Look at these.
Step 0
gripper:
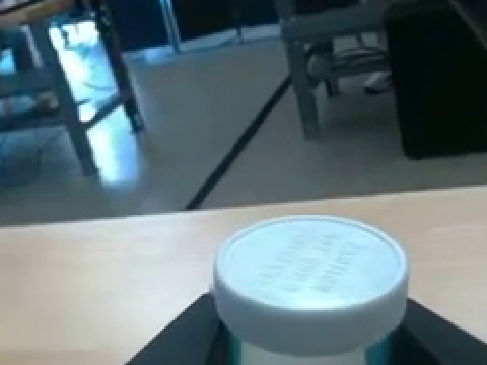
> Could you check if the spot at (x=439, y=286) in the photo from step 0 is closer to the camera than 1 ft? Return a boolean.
True
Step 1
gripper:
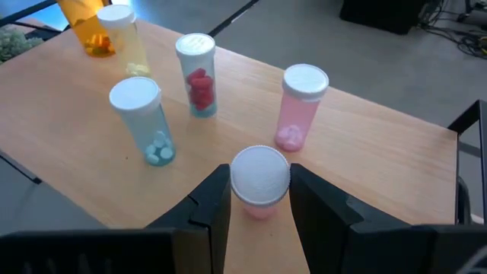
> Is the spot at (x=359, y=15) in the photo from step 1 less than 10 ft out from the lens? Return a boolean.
True
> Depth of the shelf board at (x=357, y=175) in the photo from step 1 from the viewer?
Looks like 0.6 ft.
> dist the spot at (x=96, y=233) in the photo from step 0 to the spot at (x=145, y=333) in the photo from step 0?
Estimated: 0.3 ft.
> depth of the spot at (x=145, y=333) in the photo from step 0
Roughly 0.7 ft.
